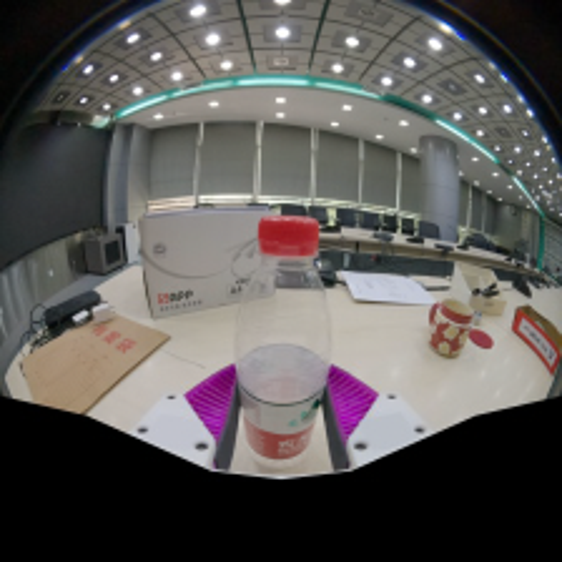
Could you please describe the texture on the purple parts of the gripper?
The purple parts have a ribbed texture with many thin parallel ridges.
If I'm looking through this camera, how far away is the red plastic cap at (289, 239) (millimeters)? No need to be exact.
Depth: 100 millimetres.
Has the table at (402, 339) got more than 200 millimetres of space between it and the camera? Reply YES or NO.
YES
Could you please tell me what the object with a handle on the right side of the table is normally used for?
It is a mug, which is normally used for drinking beverages such as tea or coffee.
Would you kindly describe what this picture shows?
A gripper with purple fingers is around a clear plastic bottle at a pale table holding a box, a brown envelope, papers and a mug, in a large meeting room.
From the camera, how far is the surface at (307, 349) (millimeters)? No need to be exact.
111 millimetres or so.
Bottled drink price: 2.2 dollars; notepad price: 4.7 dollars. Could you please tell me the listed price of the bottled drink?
The bottled drink is listed at 2.2 dollars.
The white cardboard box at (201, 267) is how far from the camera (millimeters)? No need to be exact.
Somewhere near 443 millimetres.
